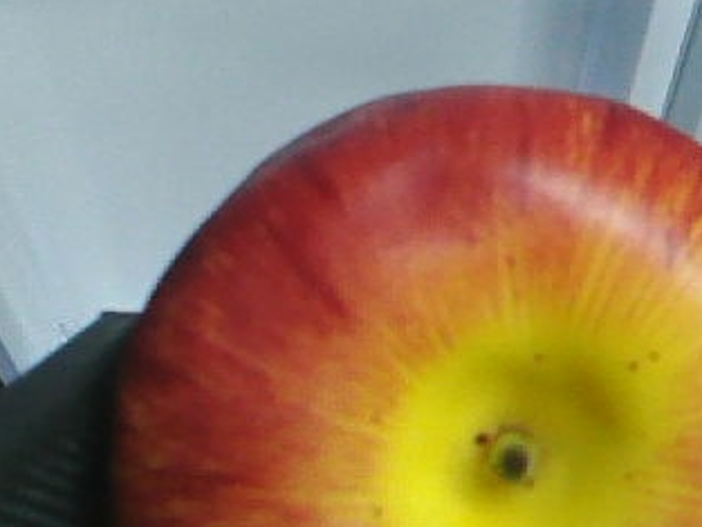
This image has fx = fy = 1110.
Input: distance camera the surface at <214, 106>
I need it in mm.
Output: It's roughly 482mm from the lens.
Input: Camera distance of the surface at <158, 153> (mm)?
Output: Close to 499mm.
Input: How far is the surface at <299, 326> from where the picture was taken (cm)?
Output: I'd estimate 9.5cm.
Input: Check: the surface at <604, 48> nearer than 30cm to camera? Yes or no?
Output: no
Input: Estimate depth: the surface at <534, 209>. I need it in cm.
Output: Roughly 9.4cm.
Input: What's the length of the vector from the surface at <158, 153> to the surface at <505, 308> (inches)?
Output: It comes to 16.5in.
